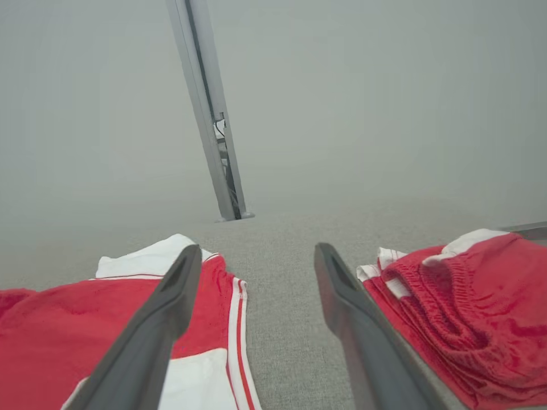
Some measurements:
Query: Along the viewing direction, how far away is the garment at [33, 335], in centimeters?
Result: 24.6 centimeters.
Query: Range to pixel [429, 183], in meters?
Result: 0.701 meters.
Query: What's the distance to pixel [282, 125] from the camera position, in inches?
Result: 23.4 inches.
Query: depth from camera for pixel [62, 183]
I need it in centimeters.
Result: 61.2 centimeters.
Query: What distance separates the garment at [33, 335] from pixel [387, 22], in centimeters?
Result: 69.8 centimeters.
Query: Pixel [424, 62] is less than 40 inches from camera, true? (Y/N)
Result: Y.
